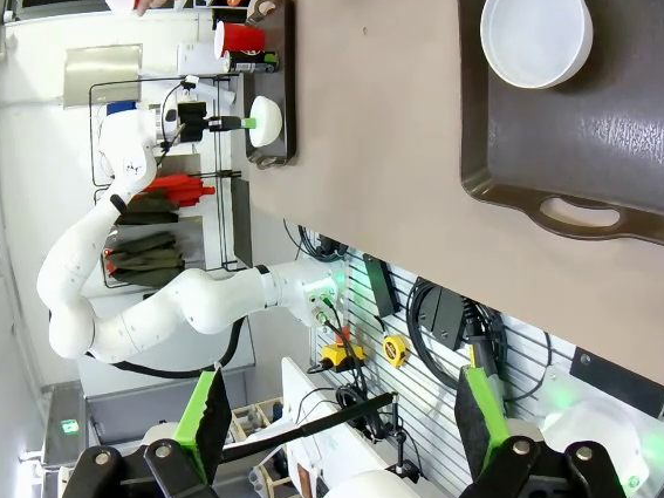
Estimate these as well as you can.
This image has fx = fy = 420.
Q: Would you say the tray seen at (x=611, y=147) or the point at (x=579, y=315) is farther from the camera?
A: the point at (x=579, y=315)
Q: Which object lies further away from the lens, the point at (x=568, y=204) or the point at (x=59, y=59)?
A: the point at (x=59, y=59)
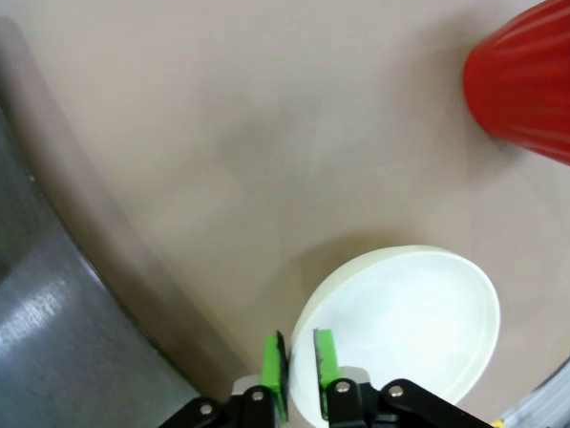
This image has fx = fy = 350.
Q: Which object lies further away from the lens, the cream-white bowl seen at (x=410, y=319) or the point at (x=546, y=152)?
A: the cream-white bowl seen at (x=410, y=319)
